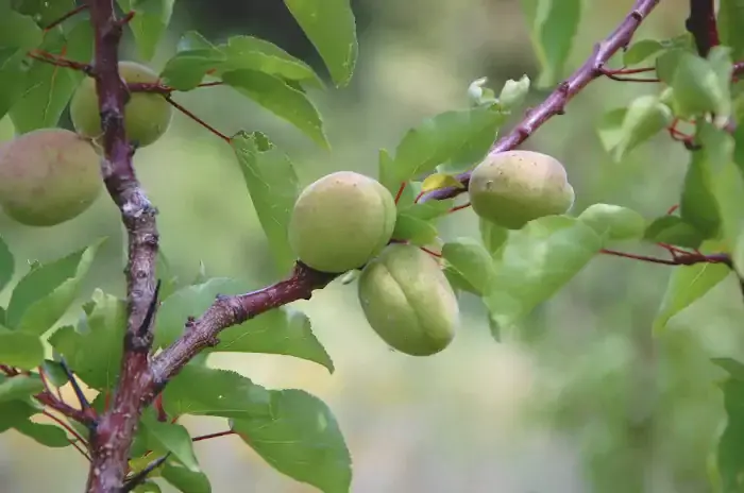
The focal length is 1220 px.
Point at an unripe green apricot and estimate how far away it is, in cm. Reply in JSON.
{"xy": [408, 301], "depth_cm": 45.9}
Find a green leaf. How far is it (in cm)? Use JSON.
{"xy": [247, 334], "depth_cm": 44.5}
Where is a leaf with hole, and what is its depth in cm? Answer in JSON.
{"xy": [269, 190], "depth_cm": 47.4}
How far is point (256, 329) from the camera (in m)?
0.445
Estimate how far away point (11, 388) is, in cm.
39.5
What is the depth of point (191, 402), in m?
0.440
